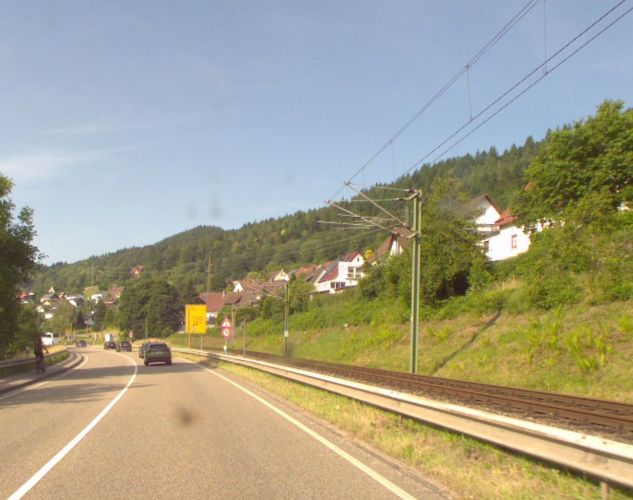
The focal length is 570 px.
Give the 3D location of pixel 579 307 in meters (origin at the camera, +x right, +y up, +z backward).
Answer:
(9.38, -2.32, -24.30)

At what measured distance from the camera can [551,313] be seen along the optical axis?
2575 cm

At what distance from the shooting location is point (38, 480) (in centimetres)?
528

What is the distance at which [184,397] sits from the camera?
13918 mm

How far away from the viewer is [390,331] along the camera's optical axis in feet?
131

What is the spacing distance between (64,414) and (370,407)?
20.3 feet

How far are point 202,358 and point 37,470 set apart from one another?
105 feet

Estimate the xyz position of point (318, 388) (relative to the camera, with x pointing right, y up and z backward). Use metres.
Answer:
(-0.01, -3.07, -12.85)

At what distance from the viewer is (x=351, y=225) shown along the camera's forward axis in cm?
2616

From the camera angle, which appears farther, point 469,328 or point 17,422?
point 469,328

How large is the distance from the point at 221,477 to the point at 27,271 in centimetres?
2580

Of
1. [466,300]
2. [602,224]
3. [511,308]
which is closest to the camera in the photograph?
[602,224]

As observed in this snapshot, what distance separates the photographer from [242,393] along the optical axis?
48.8 feet

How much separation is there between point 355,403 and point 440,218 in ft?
93.5

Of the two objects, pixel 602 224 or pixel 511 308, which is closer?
pixel 602 224

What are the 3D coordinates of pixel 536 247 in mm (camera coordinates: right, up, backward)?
(10631, -166, -33025)

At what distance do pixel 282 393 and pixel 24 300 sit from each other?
66.0 feet

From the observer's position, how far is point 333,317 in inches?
2343

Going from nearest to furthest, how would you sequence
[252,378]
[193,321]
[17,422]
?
[17,422] → [252,378] → [193,321]

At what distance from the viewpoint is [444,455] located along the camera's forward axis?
6.47m

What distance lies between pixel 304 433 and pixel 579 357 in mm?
12977

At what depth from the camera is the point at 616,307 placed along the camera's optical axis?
72.3 ft
